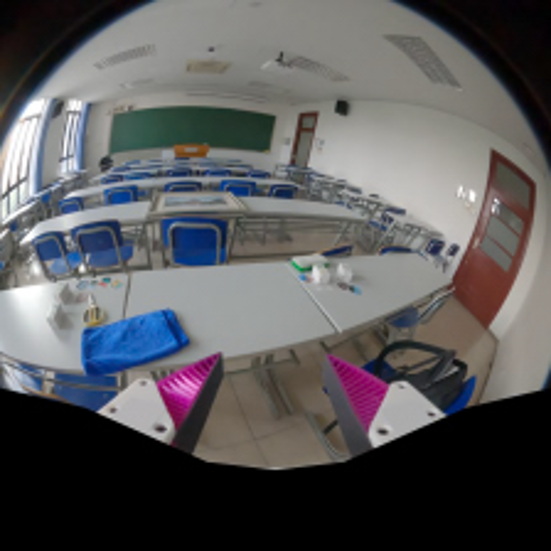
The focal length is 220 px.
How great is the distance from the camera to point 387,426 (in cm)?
6.2

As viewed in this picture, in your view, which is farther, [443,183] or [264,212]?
[443,183]

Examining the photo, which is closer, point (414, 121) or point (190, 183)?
point (190, 183)

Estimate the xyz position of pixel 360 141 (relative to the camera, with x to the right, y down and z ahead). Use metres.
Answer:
(1.990, -3.141, 4.067)

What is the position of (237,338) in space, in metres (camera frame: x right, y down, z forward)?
(-0.098, 0.162, 0.527)

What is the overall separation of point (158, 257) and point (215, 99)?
599.2 centimetres

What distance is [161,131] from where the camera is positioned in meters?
4.638

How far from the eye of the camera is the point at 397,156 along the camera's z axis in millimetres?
3344

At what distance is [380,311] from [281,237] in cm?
238.9

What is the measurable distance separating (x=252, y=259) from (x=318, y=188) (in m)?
3.392

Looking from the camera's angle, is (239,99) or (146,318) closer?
(146,318)

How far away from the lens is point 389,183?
369.3 centimetres

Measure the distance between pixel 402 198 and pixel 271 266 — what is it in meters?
3.948

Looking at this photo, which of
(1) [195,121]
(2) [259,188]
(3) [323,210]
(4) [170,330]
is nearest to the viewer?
(4) [170,330]

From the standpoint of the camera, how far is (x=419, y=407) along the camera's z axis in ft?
0.220

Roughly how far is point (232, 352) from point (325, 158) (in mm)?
5990

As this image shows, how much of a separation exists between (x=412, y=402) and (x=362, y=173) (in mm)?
5198

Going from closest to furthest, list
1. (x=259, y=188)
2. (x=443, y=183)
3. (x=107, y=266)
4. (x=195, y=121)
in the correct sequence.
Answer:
(x=107, y=266) < (x=259, y=188) < (x=443, y=183) < (x=195, y=121)

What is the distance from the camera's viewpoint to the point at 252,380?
1208 mm

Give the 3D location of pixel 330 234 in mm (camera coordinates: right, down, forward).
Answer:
(928, -674, 3522)

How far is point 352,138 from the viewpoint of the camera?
4224mm

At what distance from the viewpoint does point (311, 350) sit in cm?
149.3

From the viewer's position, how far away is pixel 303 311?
0.664 metres
